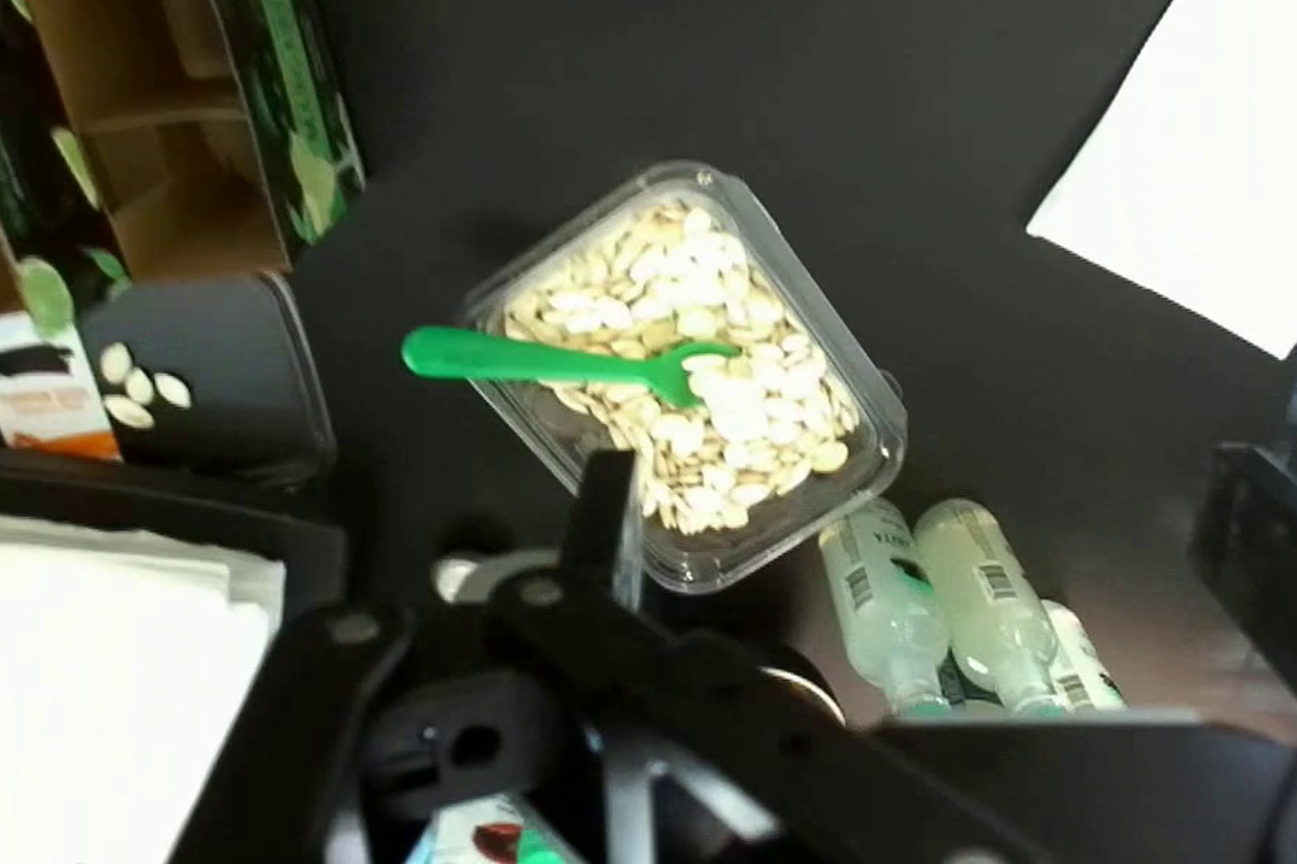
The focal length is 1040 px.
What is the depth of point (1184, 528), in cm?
58.7
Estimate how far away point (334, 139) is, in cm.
43.3
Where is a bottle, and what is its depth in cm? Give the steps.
Position in the image: (1002, 639)
Edge pixels: (949, 626), (1036, 595)
Span in the image = sqrt((1036 - 949)^2 + (626 - 595)^2) = 92 px
Physical span: about 4.3 cm
Depth = focal length * physical span / span in the image = 1040 * 4.3 / 92 = 48.6 cm
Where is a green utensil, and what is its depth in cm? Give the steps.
Position in the image: (442, 351)
Edge pixels: (404, 358), (687, 374)
Span in the image = sqrt((687 - 404)^2 + (374 - 358)^2) = 283 px
Physical span: about 12.4 cm
Depth = focal length * physical span / span in the image = 1040 * 12.4 / 283 = 45.6 cm
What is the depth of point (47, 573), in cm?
44.5
